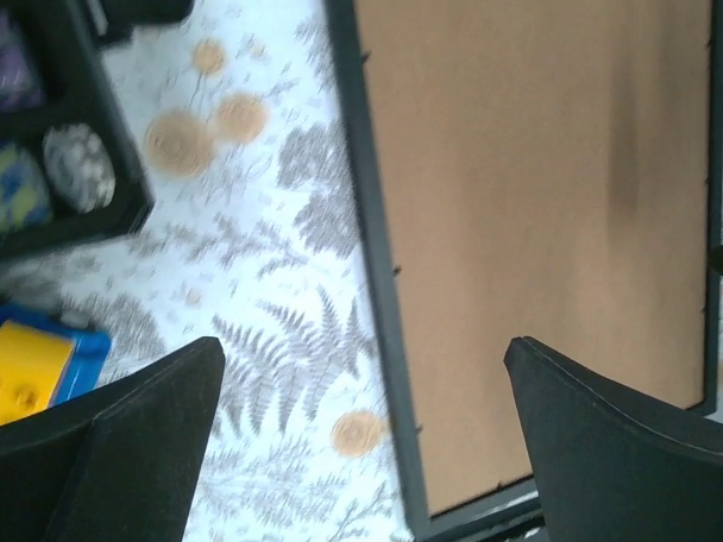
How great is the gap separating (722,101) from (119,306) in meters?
0.508

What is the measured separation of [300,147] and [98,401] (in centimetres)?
26.1

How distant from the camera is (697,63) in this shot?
423 millimetres

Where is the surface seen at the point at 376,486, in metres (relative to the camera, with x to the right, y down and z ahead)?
(0.012, 0.171, 0.402)

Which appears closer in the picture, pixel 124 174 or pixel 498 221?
pixel 124 174

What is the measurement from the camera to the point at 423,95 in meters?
0.354

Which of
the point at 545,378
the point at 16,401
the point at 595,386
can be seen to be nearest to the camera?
the point at 595,386

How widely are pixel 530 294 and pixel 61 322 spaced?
1.093 ft

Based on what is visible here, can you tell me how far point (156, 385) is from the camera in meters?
0.104

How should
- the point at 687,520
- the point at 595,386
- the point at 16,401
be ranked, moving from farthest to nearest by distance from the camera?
the point at 16,401
the point at 595,386
the point at 687,520

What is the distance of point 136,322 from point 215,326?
0.158 ft

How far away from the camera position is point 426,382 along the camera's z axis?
0.397 metres

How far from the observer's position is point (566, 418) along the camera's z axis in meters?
0.105

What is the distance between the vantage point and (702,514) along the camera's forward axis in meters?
0.062

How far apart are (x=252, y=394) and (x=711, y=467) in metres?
0.323

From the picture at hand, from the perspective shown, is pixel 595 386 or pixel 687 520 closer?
pixel 687 520

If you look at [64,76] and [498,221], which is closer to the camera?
[64,76]

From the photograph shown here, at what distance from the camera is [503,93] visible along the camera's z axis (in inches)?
14.66

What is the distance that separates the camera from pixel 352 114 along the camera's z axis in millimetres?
338

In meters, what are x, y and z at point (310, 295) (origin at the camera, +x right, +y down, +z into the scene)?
(-0.035, 0.017, 0.355)

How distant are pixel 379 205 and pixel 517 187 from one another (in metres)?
0.114

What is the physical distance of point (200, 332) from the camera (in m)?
0.335

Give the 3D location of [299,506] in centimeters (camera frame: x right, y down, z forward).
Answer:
(-4.7, 17.8, 38.3)
